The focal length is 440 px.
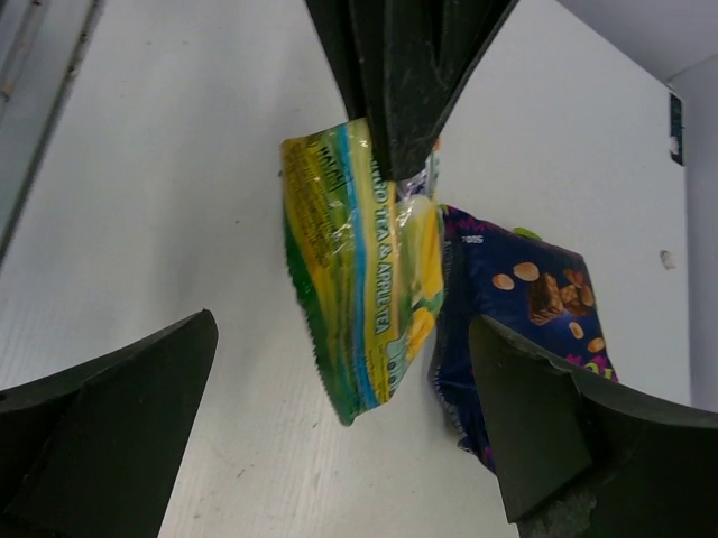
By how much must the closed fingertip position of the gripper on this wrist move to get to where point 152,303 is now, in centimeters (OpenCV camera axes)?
(-12.1, 0.0, 12.0)

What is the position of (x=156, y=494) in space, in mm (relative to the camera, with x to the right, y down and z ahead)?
(-51, 55, 108)

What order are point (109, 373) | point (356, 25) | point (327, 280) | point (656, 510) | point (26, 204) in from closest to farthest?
point (656, 510) < point (109, 373) < point (356, 25) < point (327, 280) < point (26, 204)

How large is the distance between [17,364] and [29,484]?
0.698 ft

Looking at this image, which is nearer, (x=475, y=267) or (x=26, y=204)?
(x=26, y=204)

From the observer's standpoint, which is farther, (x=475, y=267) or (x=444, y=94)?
(x=475, y=267)

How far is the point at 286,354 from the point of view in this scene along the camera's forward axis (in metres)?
0.30

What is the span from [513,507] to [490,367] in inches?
1.45

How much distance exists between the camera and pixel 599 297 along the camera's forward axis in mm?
484

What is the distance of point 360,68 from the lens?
0.13 metres

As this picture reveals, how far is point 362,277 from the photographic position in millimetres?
147

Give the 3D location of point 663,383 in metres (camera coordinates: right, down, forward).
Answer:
(0.364, 0.130, 0.520)

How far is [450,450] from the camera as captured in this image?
358 mm

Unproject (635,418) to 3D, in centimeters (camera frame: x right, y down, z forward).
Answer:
(4.1, 2.1, 6.4)

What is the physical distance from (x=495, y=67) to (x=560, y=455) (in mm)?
464

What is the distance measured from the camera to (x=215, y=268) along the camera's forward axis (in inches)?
11.45

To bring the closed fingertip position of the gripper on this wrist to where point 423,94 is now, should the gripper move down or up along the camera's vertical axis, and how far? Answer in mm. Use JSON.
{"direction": "up", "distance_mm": 72}

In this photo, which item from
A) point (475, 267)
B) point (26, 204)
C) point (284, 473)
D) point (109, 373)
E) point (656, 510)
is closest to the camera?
point (656, 510)

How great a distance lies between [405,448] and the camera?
1.111 feet

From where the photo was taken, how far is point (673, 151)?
61.7 centimetres

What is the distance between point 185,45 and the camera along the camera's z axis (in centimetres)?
30.3

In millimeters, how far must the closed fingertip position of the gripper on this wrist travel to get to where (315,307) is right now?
11

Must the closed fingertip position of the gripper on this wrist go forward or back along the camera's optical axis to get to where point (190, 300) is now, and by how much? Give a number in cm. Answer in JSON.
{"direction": "forward", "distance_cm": 13.1}

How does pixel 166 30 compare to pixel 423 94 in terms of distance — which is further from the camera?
pixel 166 30

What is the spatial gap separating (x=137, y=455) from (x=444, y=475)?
305 millimetres

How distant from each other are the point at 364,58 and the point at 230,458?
9.81 inches
